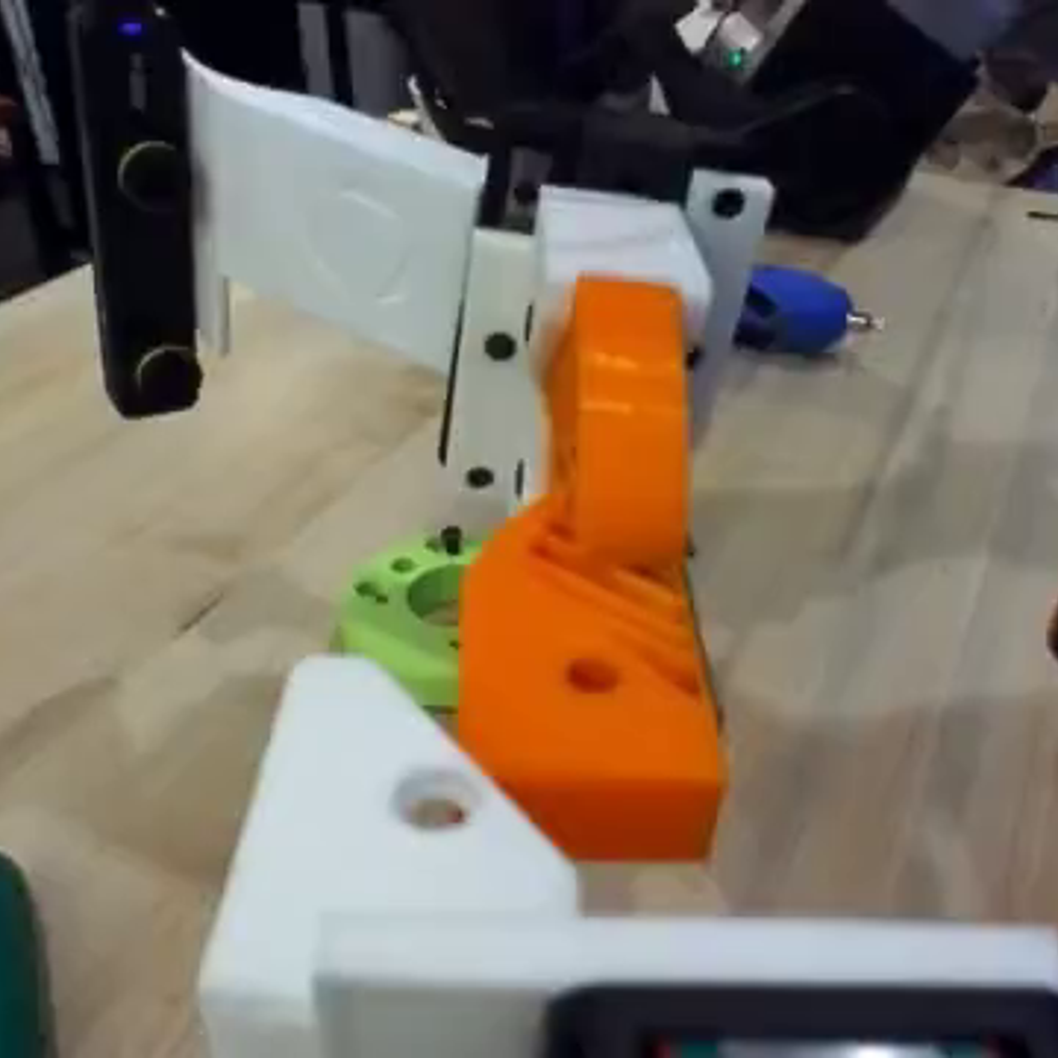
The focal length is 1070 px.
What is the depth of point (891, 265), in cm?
74.9
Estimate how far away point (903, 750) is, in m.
0.384
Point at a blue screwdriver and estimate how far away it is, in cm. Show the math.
Location: (800, 312)
Edge pixels: (803, 354), (822, 277)
Span in the image = √((822 - 803)² + (354 - 277)²) = 79 px
Physical span ≈ 4.5 cm
Distance = focal length · physical span / span in the image = 1070 · 4.5 / 79 = 60.9 cm
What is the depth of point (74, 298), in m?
0.686
